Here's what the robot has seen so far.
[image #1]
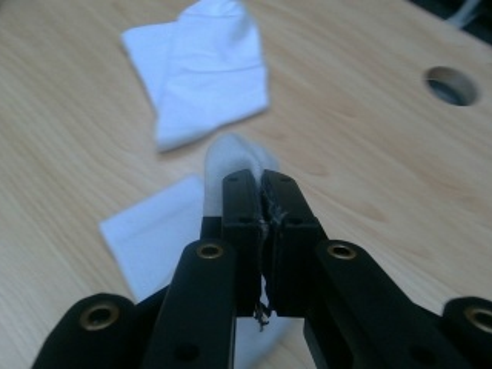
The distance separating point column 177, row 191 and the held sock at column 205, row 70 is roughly 10.9 centimetres.
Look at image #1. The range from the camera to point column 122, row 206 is 21.2 centimetres.
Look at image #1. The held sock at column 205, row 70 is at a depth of 26.9 centimetres.
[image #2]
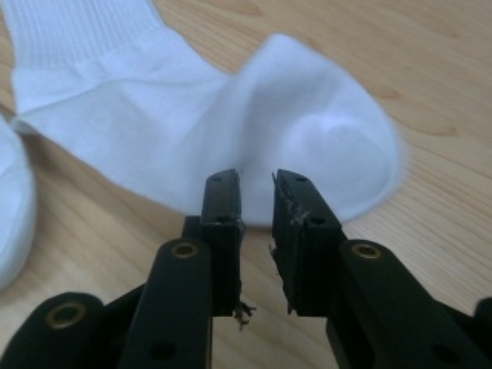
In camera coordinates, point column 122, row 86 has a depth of 14.8 centimetres.
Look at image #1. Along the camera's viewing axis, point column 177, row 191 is 22.3 centimetres out.
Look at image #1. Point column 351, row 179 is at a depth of 25.0 centimetres.
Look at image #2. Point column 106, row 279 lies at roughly 12.8 centimetres from the camera.
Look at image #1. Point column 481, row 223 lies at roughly 24.7 centimetres from the camera.
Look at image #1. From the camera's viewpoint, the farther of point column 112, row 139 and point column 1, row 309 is point column 112, row 139.
